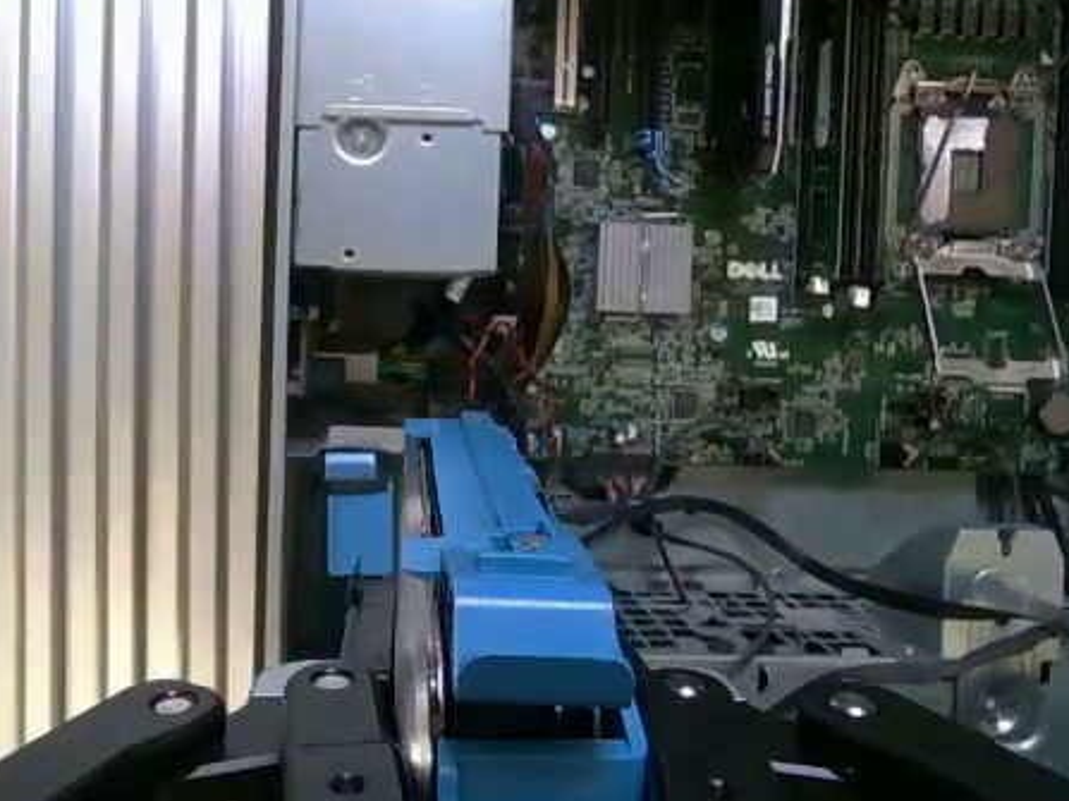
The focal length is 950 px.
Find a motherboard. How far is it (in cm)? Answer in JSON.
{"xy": [888, 276], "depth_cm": 45.2}
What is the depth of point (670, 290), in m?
0.442
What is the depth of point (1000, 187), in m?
0.450
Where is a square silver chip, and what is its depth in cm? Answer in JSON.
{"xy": [644, 252], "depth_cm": 44.2}
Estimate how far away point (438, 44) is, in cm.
29.4
